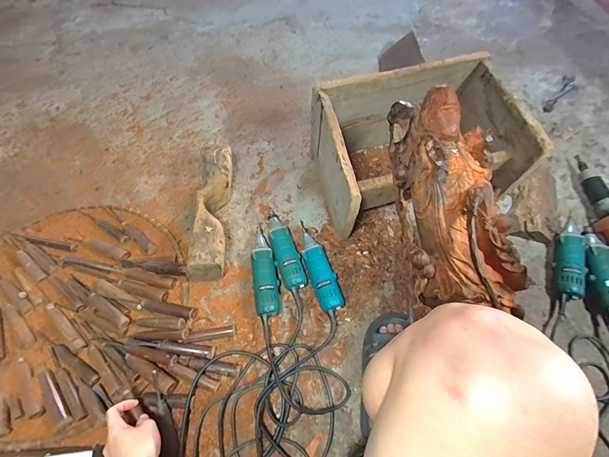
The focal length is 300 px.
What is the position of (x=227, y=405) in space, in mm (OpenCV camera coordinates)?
(-151, 348, 590)

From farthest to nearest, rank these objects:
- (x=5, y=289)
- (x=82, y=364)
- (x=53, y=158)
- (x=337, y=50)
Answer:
(x=337, y=50), (x=53, y=158), (x=5, y=289), (x=82, y=364)

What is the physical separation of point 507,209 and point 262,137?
72.1 centimetres

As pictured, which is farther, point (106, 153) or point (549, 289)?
point (106, 153)

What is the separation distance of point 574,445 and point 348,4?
4.870ft

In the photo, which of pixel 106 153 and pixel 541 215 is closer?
pixel 541 215

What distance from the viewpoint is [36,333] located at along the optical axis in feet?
2.081

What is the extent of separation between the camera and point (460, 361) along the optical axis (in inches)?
7.92

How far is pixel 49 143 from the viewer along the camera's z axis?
91.5 centimetres

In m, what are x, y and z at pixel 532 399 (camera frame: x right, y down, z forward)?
(0.134, 0.101, 0.178)

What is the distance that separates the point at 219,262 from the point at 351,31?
1.054 m

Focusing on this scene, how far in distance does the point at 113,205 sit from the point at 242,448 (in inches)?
25.90

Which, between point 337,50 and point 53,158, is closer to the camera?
point 53,158

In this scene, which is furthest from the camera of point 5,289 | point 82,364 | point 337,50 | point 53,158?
point 337,50

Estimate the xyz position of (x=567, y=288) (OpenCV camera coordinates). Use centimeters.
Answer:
(57.4, 13.1, 65.8)

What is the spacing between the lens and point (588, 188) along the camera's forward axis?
76.5 centimetres

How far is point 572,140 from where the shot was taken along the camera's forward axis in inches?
34.89

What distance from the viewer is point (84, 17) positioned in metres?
1.173

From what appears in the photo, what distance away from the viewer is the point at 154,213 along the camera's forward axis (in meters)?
0.795

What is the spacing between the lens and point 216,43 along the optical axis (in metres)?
1.139

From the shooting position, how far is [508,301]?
0.487 metres

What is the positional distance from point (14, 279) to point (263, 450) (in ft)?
2.195

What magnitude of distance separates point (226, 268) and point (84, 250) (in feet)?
1.155
